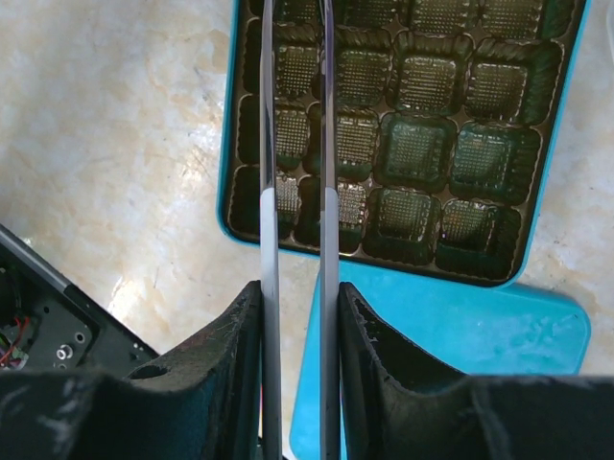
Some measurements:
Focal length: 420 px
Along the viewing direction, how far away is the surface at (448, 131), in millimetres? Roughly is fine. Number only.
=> 232
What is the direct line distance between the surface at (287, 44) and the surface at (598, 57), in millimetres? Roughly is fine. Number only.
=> 187
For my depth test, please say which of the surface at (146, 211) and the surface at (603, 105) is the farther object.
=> surface at (146, 211)
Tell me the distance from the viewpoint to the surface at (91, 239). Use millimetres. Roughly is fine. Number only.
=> 358
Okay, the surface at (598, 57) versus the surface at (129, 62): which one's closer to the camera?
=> surface at (598, 57)
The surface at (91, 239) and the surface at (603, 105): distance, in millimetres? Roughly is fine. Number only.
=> 391
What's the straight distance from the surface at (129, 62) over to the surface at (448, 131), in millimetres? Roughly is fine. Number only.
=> 244
